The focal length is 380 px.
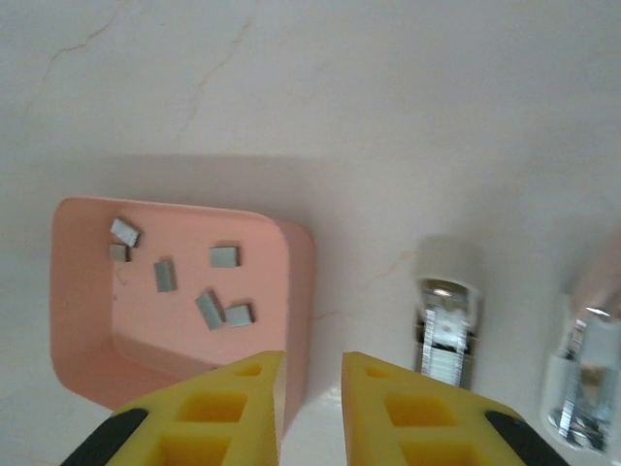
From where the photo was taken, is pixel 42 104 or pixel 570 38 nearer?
pixel 570 38

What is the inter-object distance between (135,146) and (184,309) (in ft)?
0.403

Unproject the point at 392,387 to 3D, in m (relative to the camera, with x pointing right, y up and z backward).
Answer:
(0.016, -0.029, -0.071)

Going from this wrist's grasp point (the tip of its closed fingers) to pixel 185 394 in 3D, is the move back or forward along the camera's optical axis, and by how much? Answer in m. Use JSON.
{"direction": "back", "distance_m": 0.025}

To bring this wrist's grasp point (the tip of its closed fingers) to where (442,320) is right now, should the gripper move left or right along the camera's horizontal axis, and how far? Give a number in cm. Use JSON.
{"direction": "right", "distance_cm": 5.8}

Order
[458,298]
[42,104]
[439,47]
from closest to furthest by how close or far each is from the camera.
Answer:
[458,298] < [439,47] < [42,104]

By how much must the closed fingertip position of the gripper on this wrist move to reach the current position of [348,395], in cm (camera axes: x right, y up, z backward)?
(0.7, -0.1, 1.3)

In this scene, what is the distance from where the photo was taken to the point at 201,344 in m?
0.254

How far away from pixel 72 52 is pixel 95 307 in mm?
201

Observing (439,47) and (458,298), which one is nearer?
(458,298)

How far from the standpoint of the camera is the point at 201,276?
0.251 m

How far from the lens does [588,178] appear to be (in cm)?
16.0

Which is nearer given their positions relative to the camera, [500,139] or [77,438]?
[500,139]

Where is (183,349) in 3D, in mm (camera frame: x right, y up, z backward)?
(-86, -80, -261)

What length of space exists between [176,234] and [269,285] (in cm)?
7.9

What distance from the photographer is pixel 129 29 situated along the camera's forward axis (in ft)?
0.890

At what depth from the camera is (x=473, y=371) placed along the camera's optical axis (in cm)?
18.4

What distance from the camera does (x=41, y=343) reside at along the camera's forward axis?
33.8 cm

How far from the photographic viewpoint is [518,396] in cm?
17.6

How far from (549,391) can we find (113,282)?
284mm

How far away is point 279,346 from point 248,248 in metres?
0.062

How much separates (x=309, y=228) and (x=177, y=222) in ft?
0.319

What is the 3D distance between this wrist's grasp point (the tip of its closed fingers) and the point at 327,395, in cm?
13.8

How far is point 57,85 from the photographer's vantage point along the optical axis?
1.016 feet

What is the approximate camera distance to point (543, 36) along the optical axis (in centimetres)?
16.4

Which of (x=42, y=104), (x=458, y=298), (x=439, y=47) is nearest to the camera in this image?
(x=458, y=298)

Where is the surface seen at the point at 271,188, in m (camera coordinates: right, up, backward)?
(-0.022, 0.026, -0.227)
